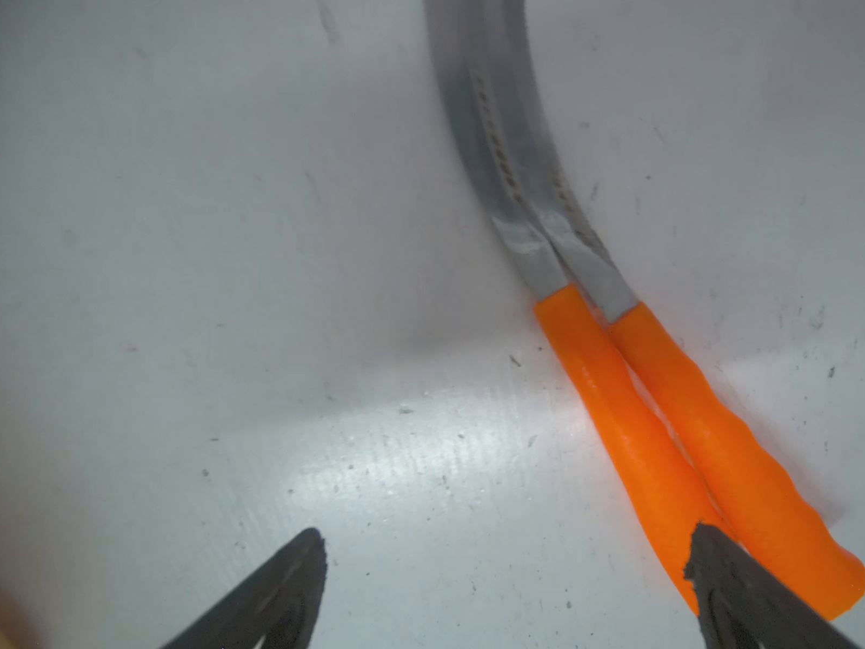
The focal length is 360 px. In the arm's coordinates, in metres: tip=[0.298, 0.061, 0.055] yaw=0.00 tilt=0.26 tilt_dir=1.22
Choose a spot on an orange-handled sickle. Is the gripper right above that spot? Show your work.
Orange-handled sickle: at (779, 528)
Where the gripper would land: (474, 460)
Offset right in the image ≈ 0.100 m
Offset up in the image ≈ -0.014 m
Image right, in the arm's axes = (cos(yaw), sin(yaw)) = (cos(0.00), sin(0.00)) = (1.000, 0.000)
Image up, in the arm's axes = (-sin(yaw), cos(yaw)) = (0.000, 1.000)
Move = offset right · image right + offset up · image up = 0.100 · (1.000, 0.000) + (-0.014) · (0.000, 1.000) = (0.100, -0.014) m
New position = tip + move = (0.298, 0.061) + (0.100, -0.014) = (0.398, 0.047) m
Length of the move = √(0.100² + (-0.014)²) = 0.101 m
Lined up (within 0.02 m)? 0.101 ≥ 0.02, so no
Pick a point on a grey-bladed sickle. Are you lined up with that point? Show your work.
Grey-bladed sickle: at (469, 111)
Where the gripper would land: (474, 460)
Offset right in the image ≈ -0.002 m
Offset up in the image ≈ 0.104 m
Image right, in the arm's axes = (cos(yaw), sin(yaw)) = (cos(0.00), sin(0.00)) = (1.000, 0.000)
Image up, in the arm's axes = (-sin(yaw), cos(yaw)) = (0.000, 1.000)
Move = offset right · image right + offset up · image up = -0.002 · (1.000, 0.000) + 0.104 · (0.000, 1.000) = (-0.002, 0.104) m
New position = tip + move = (0.298, 0.061) + (-0.002, 0.104) = (0.296, 0.165) m
Length of the move = √((-0.002)² + 0.104²) = 0.104 m
Lined up (within 0.02 m)? 0.104 ≥ 0.02, so no
